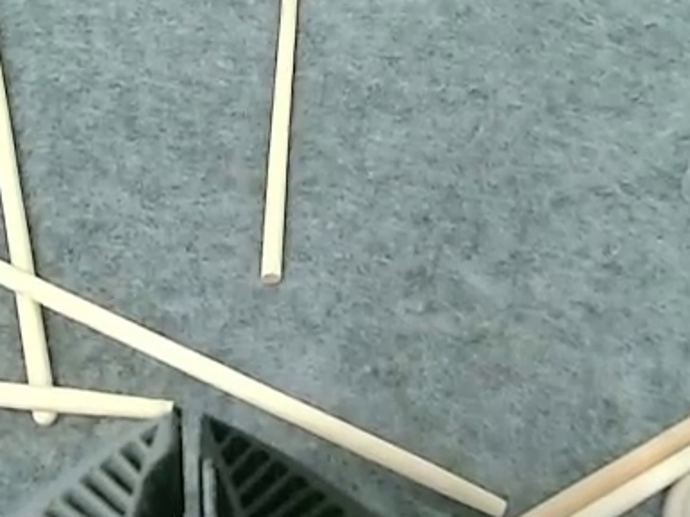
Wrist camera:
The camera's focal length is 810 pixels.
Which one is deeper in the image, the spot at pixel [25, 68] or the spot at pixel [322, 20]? the spot at pixel [322, 20]
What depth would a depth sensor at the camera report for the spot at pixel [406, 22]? 29.3cm
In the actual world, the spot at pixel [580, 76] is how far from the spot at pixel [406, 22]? 6.3cm
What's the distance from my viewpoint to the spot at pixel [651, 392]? 22.2cm
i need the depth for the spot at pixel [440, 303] 22.5cm
